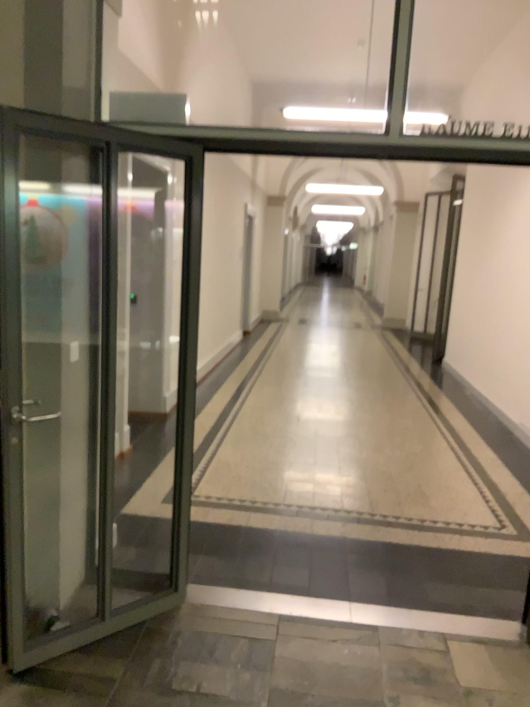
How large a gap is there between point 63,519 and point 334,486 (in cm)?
216

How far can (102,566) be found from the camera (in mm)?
2512

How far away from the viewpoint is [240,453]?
4797mm

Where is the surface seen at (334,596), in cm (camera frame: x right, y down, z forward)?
(35, 123, 292)

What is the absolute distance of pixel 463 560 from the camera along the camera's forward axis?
3.34 m

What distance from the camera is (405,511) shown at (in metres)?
3.95

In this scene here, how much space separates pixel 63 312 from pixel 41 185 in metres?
0.52

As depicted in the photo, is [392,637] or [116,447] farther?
[392,637]

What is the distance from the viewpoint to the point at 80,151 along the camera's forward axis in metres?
2.41

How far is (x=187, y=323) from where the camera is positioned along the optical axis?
8.67ft

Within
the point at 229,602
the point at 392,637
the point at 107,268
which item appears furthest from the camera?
the point at 229,602

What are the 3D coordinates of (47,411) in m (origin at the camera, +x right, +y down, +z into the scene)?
(-0.91, 0.28, 2.49)

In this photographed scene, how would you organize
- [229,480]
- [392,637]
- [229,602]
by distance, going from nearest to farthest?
[392,637], [229,602], [229,480]

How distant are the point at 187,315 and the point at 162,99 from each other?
3.43ft

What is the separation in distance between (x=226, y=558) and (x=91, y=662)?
98 centimetres

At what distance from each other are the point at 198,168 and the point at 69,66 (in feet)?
2.22

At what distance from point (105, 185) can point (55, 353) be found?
2.42 feet

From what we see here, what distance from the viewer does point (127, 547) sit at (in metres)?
3.20

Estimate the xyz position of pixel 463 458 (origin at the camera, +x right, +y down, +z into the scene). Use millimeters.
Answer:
(1650, 930, 4898)

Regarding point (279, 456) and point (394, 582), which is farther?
point (279, 456)

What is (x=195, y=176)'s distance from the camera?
2479mm

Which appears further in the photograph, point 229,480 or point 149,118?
point 229,480

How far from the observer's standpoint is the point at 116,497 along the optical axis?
332 centimetres
